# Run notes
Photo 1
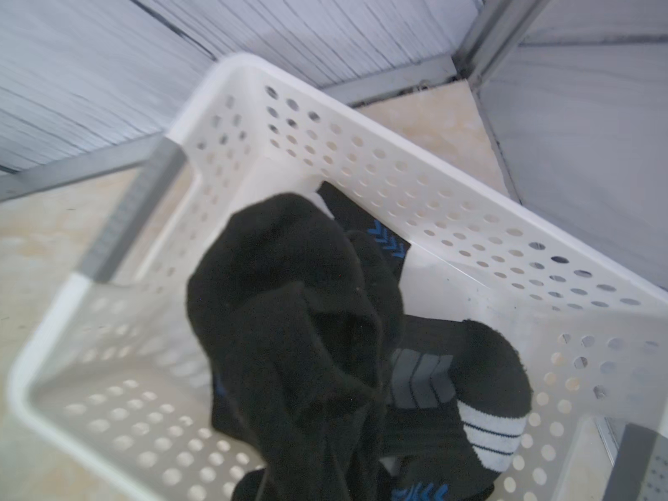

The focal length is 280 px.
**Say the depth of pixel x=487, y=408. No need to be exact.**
7 inches

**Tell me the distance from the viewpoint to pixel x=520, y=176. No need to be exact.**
12 inches

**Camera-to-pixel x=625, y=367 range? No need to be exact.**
7 inches

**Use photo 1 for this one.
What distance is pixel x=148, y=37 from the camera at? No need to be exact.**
7 inches

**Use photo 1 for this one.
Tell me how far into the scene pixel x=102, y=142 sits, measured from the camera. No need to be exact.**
9 inches

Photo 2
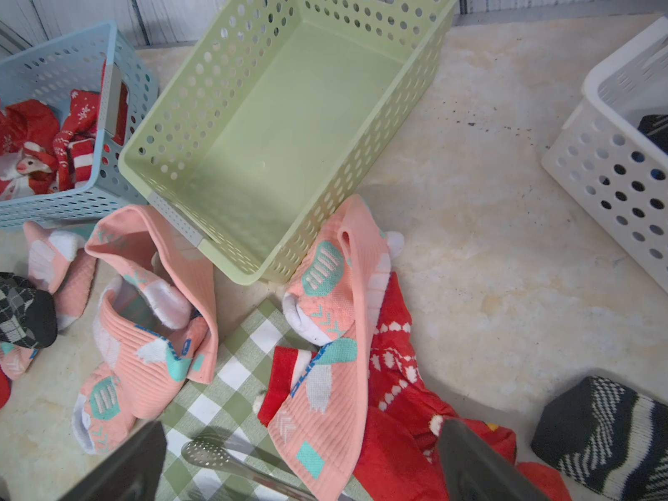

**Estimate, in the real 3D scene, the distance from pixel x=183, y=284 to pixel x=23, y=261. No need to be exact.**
14 inches

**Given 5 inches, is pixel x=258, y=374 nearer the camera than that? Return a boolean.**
false

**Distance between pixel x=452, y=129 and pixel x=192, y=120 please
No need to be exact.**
11 inches

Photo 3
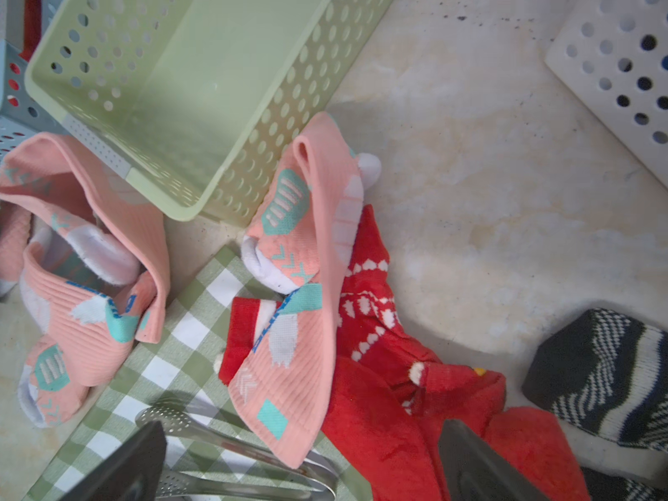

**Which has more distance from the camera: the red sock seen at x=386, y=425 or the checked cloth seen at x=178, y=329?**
the checked cloth

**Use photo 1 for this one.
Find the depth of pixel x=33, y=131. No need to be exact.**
8 inches

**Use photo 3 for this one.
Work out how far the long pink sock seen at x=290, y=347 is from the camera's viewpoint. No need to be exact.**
8 inches

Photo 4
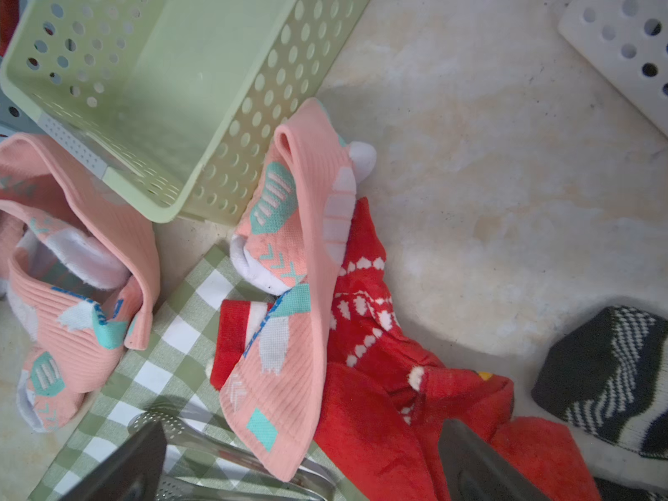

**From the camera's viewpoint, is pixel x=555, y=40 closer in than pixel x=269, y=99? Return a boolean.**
false

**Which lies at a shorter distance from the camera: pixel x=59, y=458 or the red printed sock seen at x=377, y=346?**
the red printed sock seen at x=377, y=346

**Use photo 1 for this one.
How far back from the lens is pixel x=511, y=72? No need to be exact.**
11 inches

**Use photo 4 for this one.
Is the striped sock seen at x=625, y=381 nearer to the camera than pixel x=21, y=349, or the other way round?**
the striped sock seen at x=625, y=381

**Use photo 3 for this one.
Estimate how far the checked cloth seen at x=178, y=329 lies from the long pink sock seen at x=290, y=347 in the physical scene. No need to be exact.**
4 inches

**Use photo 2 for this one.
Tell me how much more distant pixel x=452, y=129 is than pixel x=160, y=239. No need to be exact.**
2 inches

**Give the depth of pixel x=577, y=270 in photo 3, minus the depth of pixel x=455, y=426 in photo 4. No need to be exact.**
5 inches

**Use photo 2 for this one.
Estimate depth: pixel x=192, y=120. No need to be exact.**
12 inches

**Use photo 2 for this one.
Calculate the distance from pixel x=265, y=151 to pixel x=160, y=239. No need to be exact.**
6 inches

